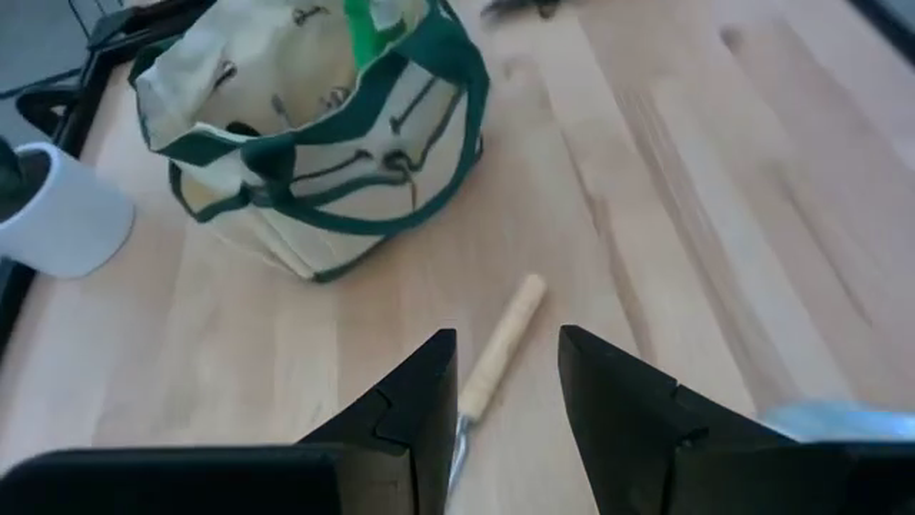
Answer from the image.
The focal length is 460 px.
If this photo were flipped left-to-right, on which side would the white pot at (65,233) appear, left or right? Right
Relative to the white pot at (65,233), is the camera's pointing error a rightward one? Yes
